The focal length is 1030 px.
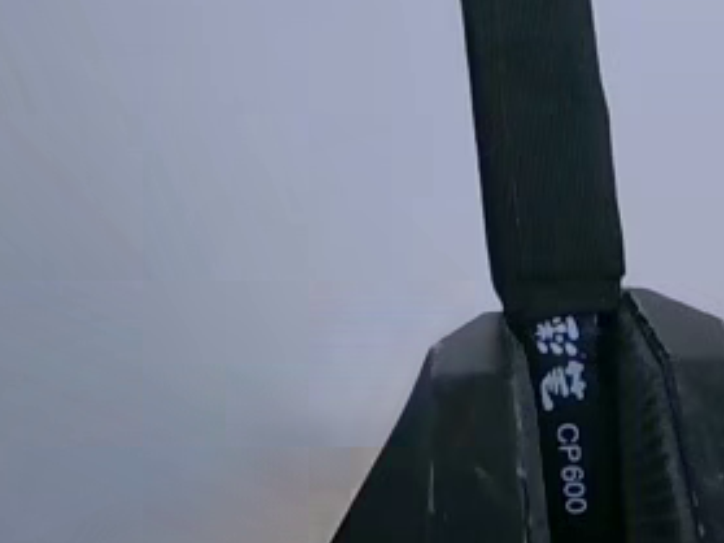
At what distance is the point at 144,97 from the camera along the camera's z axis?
0.802 metres

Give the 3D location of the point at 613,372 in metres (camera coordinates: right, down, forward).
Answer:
(0.023, 0.009, 0.092)

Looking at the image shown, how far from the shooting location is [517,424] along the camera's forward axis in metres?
0.074

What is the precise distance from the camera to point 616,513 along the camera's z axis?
0.089 meters

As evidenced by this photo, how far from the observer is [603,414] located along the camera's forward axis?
0.091 m

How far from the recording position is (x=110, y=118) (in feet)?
2.675

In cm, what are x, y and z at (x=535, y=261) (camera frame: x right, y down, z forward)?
(1.7, -0.1, 9.6)

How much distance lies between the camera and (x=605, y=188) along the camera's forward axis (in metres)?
0.097

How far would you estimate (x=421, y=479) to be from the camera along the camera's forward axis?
0.233 ft

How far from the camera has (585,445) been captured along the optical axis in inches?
3.56

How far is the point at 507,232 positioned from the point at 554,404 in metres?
0.017

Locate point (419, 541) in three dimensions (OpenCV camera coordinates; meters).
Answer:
(0.004, 0.017, 0.066)

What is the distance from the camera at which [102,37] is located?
0.800 meters
